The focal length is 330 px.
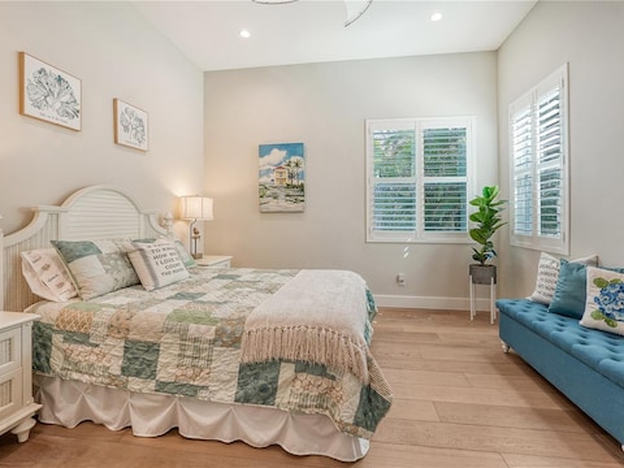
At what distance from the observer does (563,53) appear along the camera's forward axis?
2.74m

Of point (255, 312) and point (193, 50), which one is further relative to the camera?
point (193, 50)

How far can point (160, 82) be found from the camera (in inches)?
138

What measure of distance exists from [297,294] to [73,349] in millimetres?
1242

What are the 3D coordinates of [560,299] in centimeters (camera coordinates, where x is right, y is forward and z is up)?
(175, 231, -46)

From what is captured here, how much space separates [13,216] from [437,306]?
4.11m

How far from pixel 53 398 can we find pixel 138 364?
0.61m

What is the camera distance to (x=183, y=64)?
12.9 feet

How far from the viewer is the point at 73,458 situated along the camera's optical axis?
60.9 inches

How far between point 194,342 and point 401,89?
379cm

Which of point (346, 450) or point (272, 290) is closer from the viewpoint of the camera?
point (346, 450)

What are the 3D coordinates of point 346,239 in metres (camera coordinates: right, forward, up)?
(0.44, 4.23, -0.07)

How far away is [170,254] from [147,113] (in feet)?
5.27

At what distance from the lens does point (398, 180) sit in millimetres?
4118

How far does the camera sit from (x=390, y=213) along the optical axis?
13.6 ft

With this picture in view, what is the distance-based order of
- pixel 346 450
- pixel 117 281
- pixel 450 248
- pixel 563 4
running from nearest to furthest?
pixel 346 450
pixel 117 281
pixel 563 4
pixel 450 248

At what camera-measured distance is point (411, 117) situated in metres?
4.07

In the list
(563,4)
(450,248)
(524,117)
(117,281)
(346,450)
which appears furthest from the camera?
(450,248)

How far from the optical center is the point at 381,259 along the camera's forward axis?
13.7 ft

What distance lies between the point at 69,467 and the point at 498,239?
429cm

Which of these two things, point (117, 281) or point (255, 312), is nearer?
point (255, 312)

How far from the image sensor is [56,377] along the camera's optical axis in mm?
1797

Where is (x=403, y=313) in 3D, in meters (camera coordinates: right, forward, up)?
(1.08, 3.88, -0.95)
